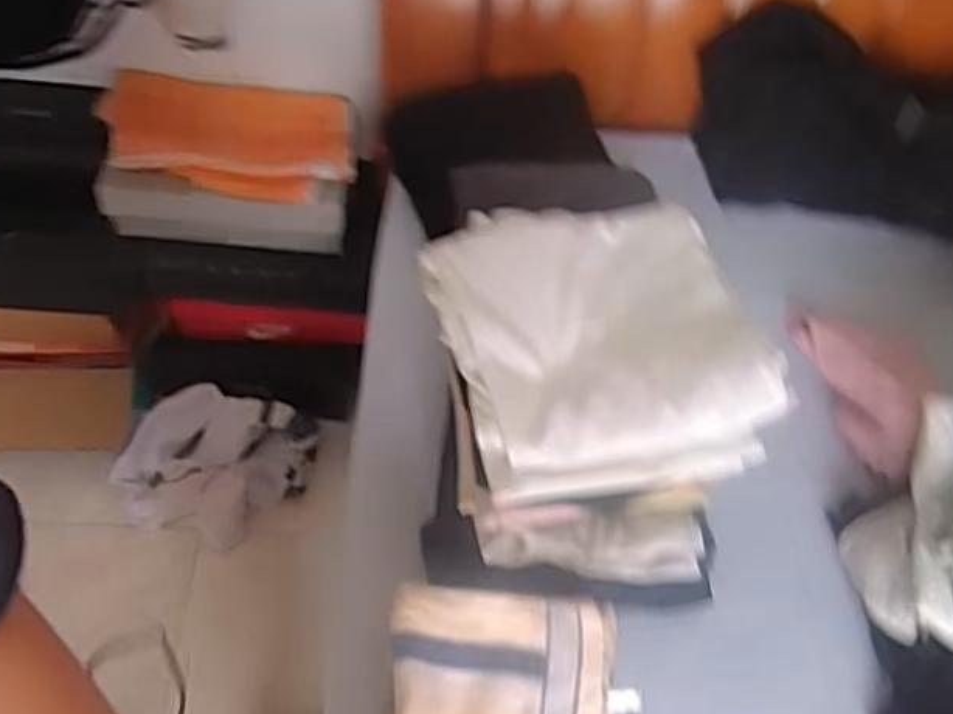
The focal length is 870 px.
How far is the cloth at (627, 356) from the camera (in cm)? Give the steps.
Edge pixels: (446, 349), (782, 351)
Actual size ≈ 27.9 cm
Size in pixels = √((782 - 446)² + (351 - 349)²) = 336 px
Distance = focal length · actual size / size in pixels = 870 · 27.9 / 336 = 72.2 cm
